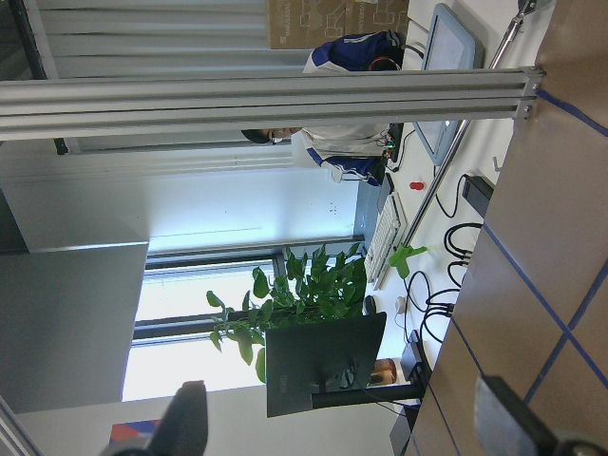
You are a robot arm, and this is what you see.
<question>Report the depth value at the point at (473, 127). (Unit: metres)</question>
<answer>0.901</answer>
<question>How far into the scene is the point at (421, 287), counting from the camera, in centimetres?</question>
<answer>122.9</answer>
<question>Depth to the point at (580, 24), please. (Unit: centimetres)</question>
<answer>51.3</answer>
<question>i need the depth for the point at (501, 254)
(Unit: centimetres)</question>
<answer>71.7</answer>
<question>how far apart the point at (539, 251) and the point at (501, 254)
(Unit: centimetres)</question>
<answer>9.5</answer>
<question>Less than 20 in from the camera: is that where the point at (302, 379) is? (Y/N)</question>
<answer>N</answer>
